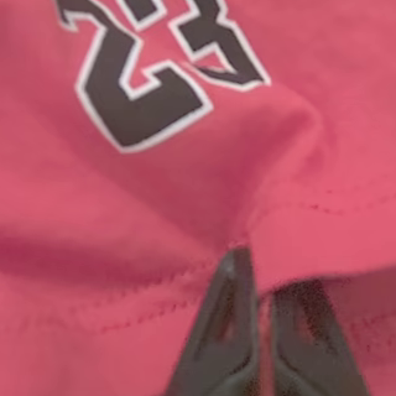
Query: Depth to the spot at (87, 266), please. Measure in m. Number only.
Result: 0.100
Query: Depth to the spot at (1, 265), please. Measure in m. Number only.
Result: 0.100
Query: Depth to the spot at (24, 243), please. Measure in m. Number only.
Result: 0.099
Query: Depth to the spot at (34, 228), please. Measure in m. Number only.
Result: 0.099
Query: Depth to the spot at (36, 234), please. Measure in m. Number only.
Result: 0.099
